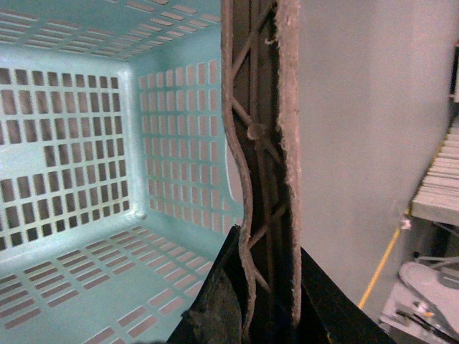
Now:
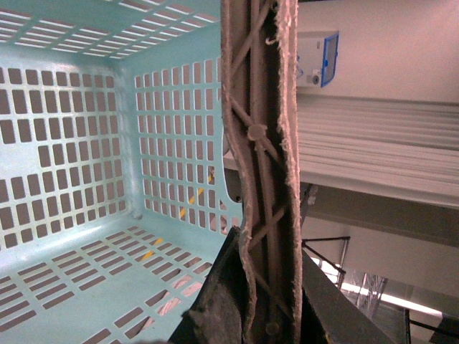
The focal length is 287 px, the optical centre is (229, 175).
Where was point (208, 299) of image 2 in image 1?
on the gripper
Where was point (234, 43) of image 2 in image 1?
moved
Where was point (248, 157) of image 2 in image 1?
moved
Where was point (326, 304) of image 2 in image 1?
on the gripper
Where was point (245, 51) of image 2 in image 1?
moved
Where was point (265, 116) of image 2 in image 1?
moved
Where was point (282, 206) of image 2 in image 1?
on the gripper
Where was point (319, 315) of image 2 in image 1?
on the gripper
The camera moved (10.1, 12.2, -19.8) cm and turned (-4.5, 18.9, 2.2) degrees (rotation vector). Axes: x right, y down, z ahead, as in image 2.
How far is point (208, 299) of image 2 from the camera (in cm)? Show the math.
In image 1: it moves with the camera, so can't triangulate
Estimated depth ~ 6.5 cm
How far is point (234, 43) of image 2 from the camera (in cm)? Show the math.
In image 1: it moved, so can't triangulate
Estimated depth ~ 7.3 cm
